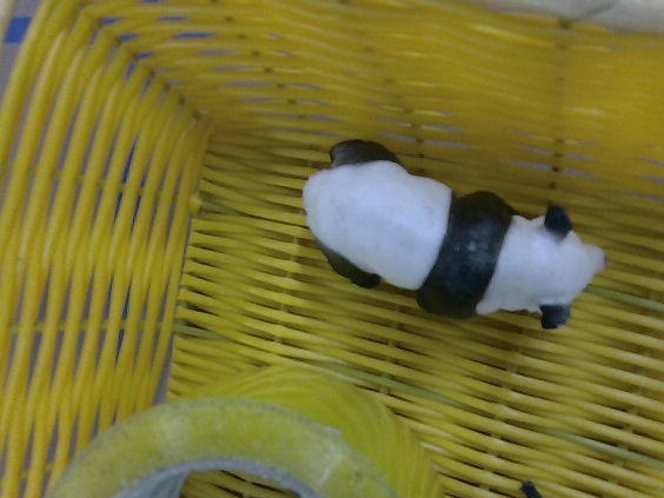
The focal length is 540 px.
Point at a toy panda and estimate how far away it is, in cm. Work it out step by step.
Location: (472, 258)
Edge pixels: (304, 193), (582, 289)
Span in the image = √((582 − 304)² + (289 − 193)²) = 294 px
Real span ≈ 7.9 cm
Depth = focal length × real span / span in the image = 540 × 7.9 / 294 = 14.5 cm
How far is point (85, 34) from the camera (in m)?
0.152
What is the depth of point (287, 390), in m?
0.158
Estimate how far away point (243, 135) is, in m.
0.188
